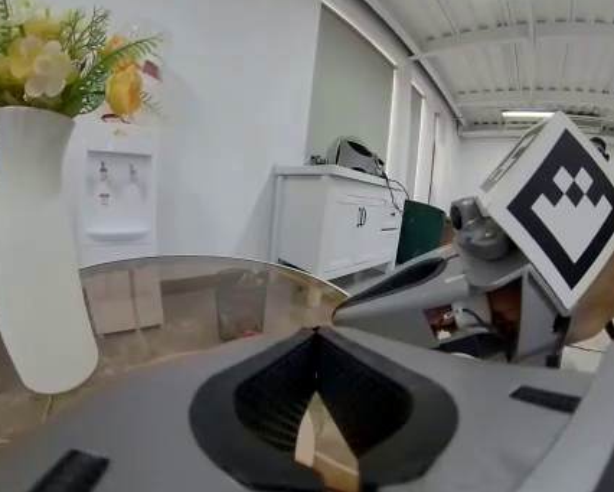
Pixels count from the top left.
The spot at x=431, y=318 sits 11 cm from the camera.
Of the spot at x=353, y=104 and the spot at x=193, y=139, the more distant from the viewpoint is the spot at x=353, y=104.
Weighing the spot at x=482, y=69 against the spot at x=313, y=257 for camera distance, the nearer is the spot at x=313, y=257.
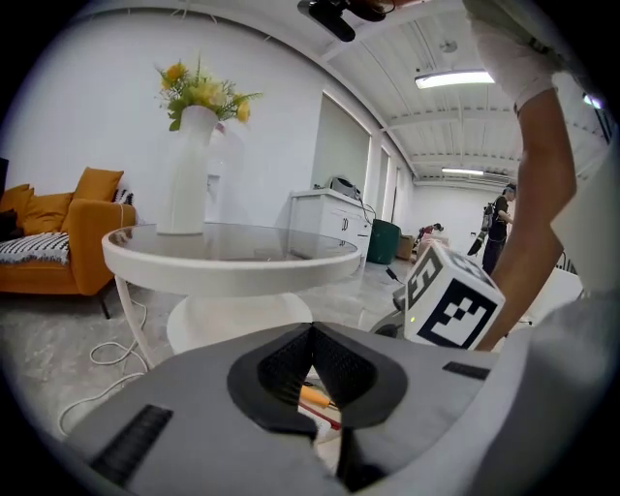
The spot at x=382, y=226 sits 201 cm from the camera.
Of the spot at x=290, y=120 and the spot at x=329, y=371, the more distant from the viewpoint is the spot at x=290, y=120.
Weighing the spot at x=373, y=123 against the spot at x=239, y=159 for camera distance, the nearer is the spot at x=239, y=159.
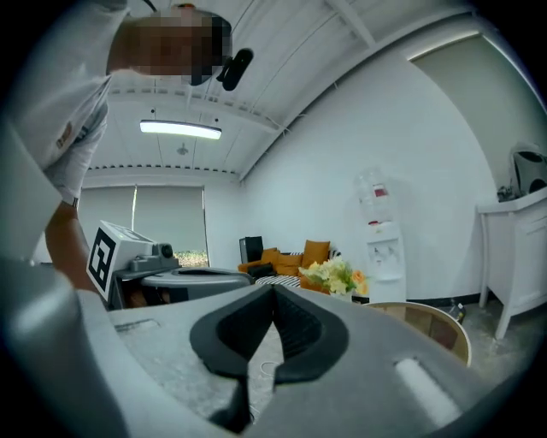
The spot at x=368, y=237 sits 89 cm from the camera.
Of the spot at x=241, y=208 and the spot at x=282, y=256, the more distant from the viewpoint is the spot at x=241, y=208.
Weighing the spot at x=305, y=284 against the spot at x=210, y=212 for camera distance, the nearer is the spot at x=305, y=284.
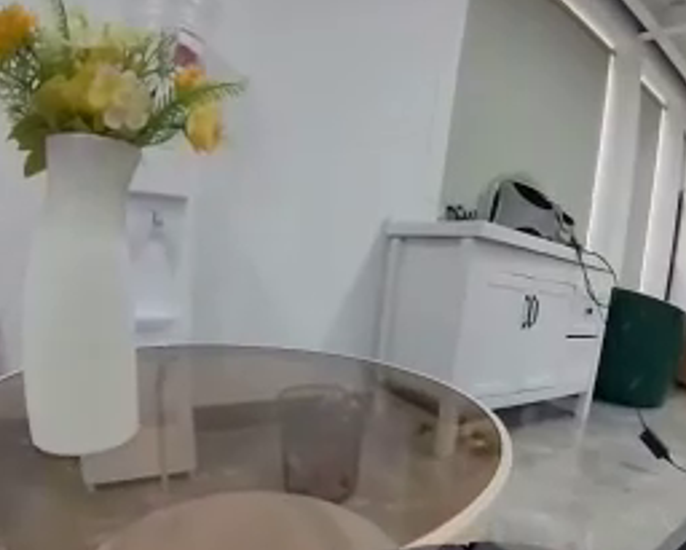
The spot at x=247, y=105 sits 140 cm from the camera.
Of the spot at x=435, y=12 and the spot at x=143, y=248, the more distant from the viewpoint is the spot at x=435, y=12.
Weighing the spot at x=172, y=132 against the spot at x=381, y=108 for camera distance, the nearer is the spot at x=172, y=132.
